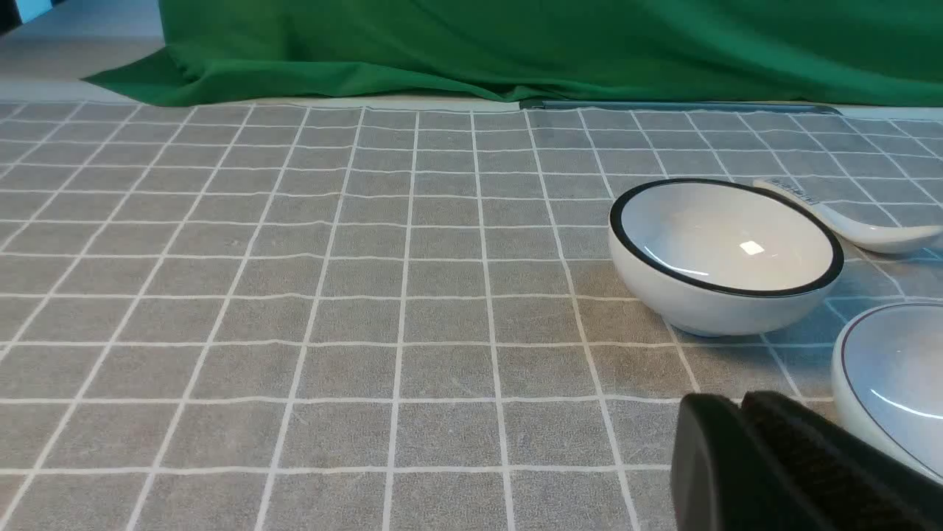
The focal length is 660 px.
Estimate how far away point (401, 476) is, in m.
0.27
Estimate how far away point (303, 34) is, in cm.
59.0
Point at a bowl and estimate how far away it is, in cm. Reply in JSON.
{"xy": [728, 259], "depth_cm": 36.7}
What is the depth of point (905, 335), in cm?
32.4
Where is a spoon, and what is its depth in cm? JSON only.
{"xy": [888, 240], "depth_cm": 40.9}
